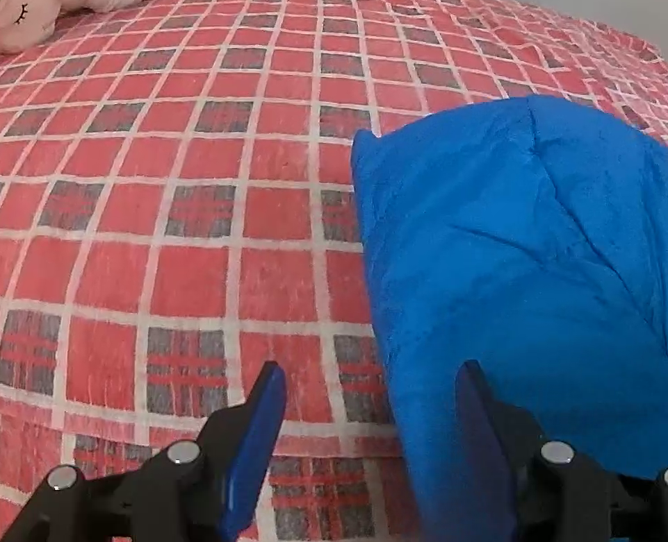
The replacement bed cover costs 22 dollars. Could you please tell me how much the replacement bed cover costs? The replacement bed cover costs 22 dollars.
camera to the red checked sheet @ (128, 230) distance pls
Report lengths in cm. Digits only. 23.3
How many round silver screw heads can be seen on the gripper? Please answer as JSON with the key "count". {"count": 3}
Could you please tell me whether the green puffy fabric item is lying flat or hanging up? It's blue, not green, and lying down.
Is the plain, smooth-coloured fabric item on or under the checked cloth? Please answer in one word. On
